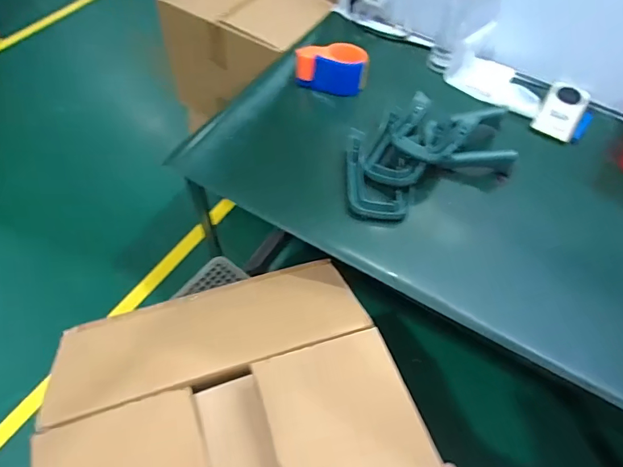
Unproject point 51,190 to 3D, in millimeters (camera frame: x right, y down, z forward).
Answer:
(-1144, -191, 1853)

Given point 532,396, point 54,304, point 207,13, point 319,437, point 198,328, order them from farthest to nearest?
point 54,304 > point 532,396 > point 207,13 > point 198,328 > point 319,437

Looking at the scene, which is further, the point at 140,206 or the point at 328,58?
the point at 140,206

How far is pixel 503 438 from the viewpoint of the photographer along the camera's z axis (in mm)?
1298

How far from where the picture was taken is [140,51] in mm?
2003

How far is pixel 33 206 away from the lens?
1.807 m

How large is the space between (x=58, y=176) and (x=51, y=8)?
0.871 m

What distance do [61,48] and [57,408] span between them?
1.919 metres

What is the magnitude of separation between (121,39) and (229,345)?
1.827 meters

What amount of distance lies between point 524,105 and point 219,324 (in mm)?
741

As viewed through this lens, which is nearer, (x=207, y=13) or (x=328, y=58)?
(x=328, y=58)

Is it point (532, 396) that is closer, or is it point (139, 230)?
point (532, 396)

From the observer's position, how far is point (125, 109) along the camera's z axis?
78.54 inches

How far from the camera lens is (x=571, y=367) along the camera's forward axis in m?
0.920

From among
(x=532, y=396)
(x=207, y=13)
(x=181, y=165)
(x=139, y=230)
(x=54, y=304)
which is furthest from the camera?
(x=139, y=230)

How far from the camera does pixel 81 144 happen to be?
6.303 feet

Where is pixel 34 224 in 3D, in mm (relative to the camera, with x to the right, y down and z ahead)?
(-1184, -40, 1803)

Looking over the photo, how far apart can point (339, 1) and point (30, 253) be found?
62.95 inches

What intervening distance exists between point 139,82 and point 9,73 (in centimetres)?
55.2

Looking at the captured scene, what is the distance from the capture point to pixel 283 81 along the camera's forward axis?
896 mm

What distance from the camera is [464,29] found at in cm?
86.3

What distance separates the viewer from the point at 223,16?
1.030 meters

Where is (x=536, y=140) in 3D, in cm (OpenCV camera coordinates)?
(45.9, -19.1, 85.9)
